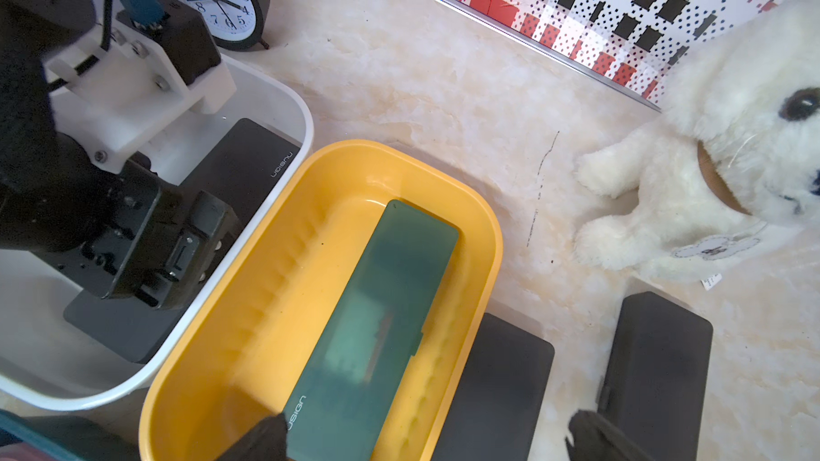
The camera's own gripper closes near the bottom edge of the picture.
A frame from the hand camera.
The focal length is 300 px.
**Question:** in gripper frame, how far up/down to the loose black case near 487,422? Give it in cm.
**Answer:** Move 11.2 centimeters down.

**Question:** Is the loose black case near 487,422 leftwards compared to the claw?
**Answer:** no

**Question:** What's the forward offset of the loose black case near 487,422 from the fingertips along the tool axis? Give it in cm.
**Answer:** It's 9.3 centimeters.

